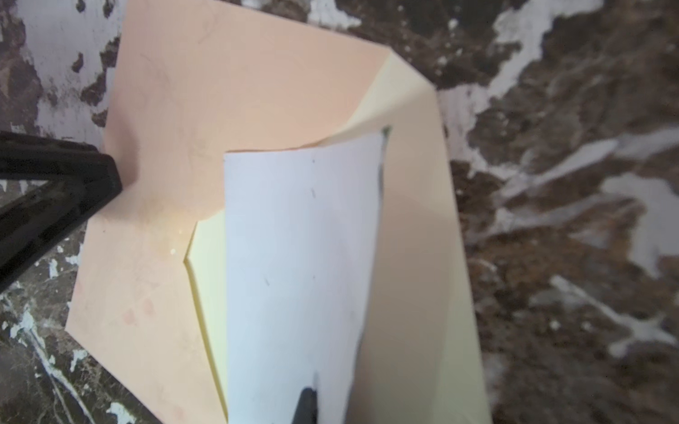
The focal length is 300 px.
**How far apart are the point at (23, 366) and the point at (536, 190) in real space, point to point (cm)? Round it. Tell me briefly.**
Going straight from the point at (23, 366) to the point at (536, 190) covers 27 centimetres.

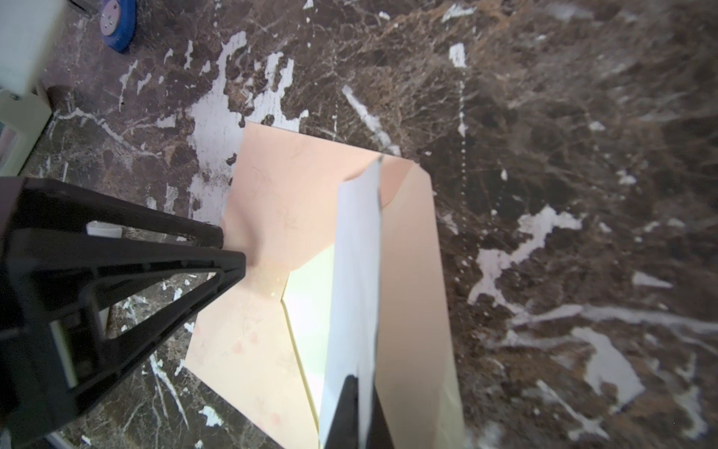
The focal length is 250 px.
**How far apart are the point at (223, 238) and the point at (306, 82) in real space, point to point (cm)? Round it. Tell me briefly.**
Going straight from the point at (223, 238) to the point at (306, 82) covers 10 centimetres.

